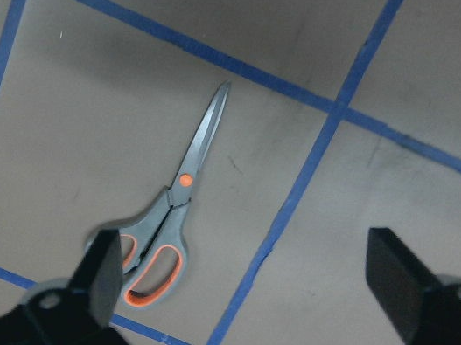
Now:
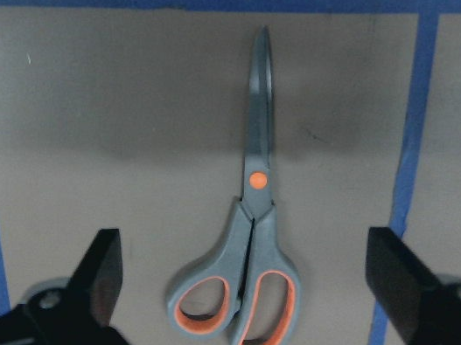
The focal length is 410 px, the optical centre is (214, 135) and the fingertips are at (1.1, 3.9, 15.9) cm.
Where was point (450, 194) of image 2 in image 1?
[308, 238]
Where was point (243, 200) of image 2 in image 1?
[170, 190]
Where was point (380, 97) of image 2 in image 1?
[287, 156]
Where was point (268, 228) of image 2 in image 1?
[179, 215]
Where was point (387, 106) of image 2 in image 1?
[288, 164]
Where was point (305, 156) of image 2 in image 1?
[224, 176]
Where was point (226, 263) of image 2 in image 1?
[141, 229]
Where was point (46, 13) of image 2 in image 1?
[87, 10]
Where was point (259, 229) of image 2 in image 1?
[173, 213]
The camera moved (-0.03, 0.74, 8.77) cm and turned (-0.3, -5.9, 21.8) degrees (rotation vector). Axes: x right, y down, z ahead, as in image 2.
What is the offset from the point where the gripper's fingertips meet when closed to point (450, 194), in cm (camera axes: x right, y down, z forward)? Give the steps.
Match in image 1: (308, 238)
Lens distortion: small
Corrected for the turn = (308, 238) rotated by (0.3, 5.9, -21.8) degrees = (385, 187)
Disparity in x = 385 - 450 = -65 px
Pixels from centre = 385 - 214 = 171 px
Depth = (focal length * move right - pixels from centre * move ahead) / disparity = (410 * (-0.03) - 171 * 8.77) / (-65) = (-12.3 - 1499.67) / (-65) = -1511.97 / (-65) = 23.3 cm
Right of the camera = (x - centre x) * depth / focal length = (450 - 214) * 23.3 / 410 = 13.4 cm
Down from the camera = (y - centre y) * depth / focal length = (194 - 135) * 23.3 / 410 = 3.4 cm
From the fingertips = (right, down, depth) - fingertips = (13.4, 3.4, 23.3) - (1.1, 3.9, 15.9) = (12.3, -0.5, 7.4) cm
Between the fingers? no
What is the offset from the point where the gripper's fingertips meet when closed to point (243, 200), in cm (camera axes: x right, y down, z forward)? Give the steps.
Match in image 1: (170, 190)
Lens distortion: small
Corrected for the turn = (170, 190) rotated by (0.3, 5.9, -21.8) degrees = (234, 192)
Disparity in x = 234 - 243 = -9 px, too small to triangulate
Estimated depth ~ 23.6 cm
Right of the camera = (x - centre x) * depth / focal length = (243 - 214) * 23.6 / 410 = 1.7 cm
Down from the camera = (y - centre y) * depth / focal length = (200 - 135) * 23.6 / 410 = 3.7 cm
From the fingertips = (right, down, depth) - fingertips = (1.7, 3.7, 23.6) - (1.1, 3.9, 15.9) = (0.6, -0.2, 7.7) cm
Between the fingers? no
